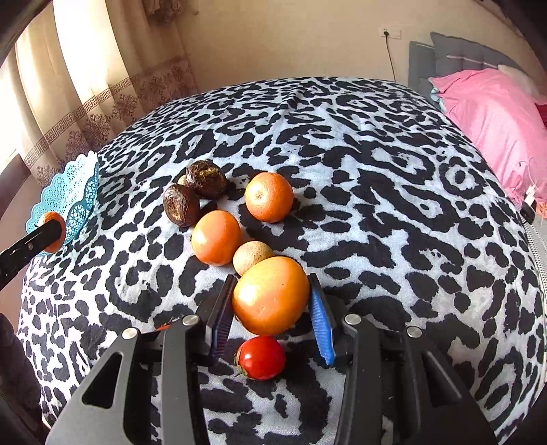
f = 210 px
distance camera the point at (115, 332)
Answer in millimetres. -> roughly 125 millimetres
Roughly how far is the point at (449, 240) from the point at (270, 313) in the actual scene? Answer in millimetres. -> roughly 157 millimetres
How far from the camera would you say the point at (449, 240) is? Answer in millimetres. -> roughly 129 millimetres
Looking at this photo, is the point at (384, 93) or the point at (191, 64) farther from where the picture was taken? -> the point at (191, 64)
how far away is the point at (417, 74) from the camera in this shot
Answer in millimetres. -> roughly 933 millimetres
